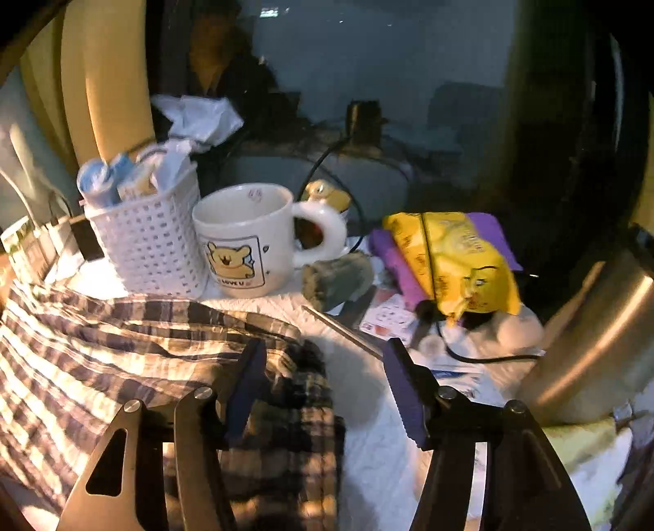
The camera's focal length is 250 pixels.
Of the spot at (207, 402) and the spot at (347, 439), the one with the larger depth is the spot at (347, 439).
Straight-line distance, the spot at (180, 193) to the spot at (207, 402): 179 mm.
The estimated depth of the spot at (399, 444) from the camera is 134 mm.
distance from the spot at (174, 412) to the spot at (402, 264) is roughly 217 mm
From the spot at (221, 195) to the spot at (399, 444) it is 270 mm.
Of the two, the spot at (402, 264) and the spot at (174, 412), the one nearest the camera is the spot at (174, 412).
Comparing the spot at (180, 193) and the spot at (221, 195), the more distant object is the spot at (221, 195).
